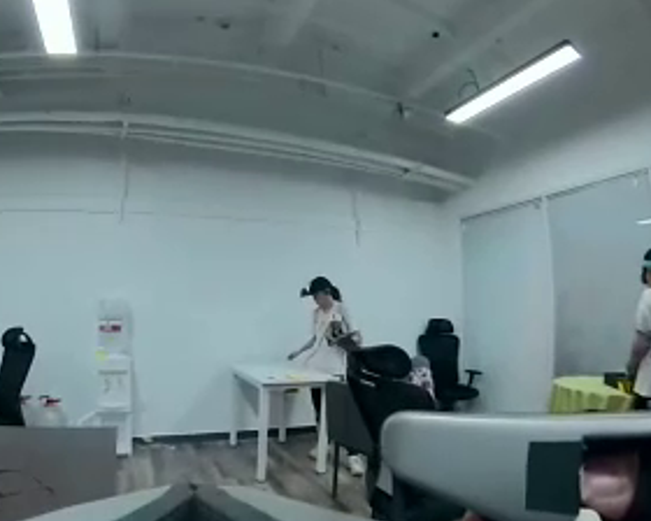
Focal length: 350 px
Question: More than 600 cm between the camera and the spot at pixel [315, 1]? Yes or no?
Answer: no

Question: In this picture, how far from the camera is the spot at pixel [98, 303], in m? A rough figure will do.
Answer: 2.42 m

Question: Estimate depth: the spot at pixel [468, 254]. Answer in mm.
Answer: 4532 mm

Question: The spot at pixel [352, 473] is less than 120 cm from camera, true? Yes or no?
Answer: no

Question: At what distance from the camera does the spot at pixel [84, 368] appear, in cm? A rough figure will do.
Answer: 232 cm

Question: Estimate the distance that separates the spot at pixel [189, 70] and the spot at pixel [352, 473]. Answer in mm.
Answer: 3618 mm

